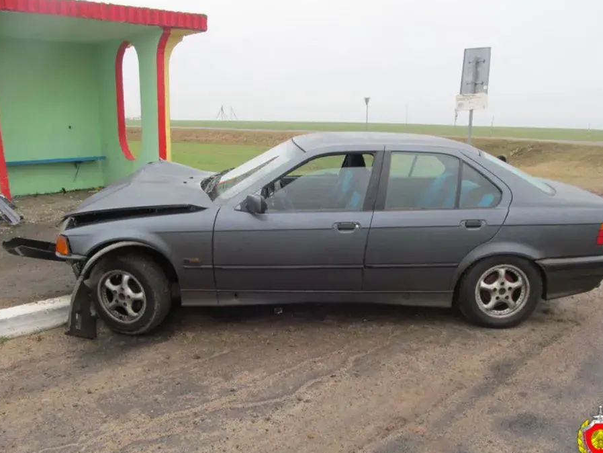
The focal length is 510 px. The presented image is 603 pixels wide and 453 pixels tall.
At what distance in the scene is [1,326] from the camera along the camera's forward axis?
4136 millimetres

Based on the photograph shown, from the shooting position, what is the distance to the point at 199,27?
917 cm

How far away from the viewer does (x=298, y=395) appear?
334 cm

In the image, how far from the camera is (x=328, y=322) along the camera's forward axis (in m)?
4.43

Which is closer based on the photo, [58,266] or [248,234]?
[248,234]

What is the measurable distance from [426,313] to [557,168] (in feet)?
52.0

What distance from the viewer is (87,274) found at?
4050 millimetres

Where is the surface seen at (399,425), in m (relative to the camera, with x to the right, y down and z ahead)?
(0.58, 1.19, 3.06)

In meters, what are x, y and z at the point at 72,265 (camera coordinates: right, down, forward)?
(-1.89, 0.32, 4.22)

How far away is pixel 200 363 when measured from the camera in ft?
12.3

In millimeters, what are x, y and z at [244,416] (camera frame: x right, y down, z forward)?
(-351, 1161, 3120)

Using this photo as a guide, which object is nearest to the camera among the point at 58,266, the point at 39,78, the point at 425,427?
the point at 425,427

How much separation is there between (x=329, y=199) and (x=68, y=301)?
249 cm

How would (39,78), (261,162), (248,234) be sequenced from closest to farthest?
1. (248,234)
2. (261,162)
3. (39,78)

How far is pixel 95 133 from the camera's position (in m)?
10.6

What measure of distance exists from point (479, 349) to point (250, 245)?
1.97m

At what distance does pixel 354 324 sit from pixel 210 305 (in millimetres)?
1237

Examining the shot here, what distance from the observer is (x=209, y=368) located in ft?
12.0

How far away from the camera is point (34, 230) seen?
23.6 ft

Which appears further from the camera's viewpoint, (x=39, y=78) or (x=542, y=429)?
(x=39, y=78)

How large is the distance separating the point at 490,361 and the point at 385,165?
5.65 feet

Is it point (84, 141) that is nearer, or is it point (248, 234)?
point (248, 234)

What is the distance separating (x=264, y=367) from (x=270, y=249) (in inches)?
35.4
